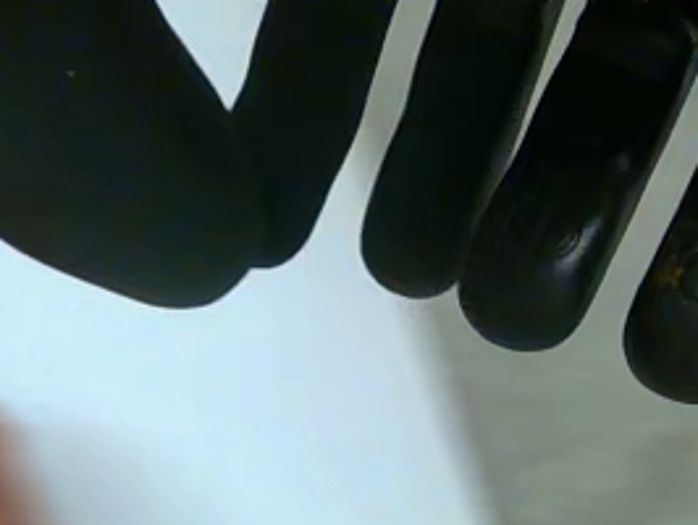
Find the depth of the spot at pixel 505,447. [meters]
About 0.593 meters from the camera.
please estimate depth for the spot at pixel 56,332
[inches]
13.9 inches, roughly.
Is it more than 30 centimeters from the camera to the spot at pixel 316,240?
Yes
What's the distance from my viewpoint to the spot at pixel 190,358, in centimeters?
Somewhere near 41.4 centimeters.
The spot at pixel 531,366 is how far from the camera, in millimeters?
Around 598 millimeters.
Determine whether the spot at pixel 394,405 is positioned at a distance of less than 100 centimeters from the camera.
Yes
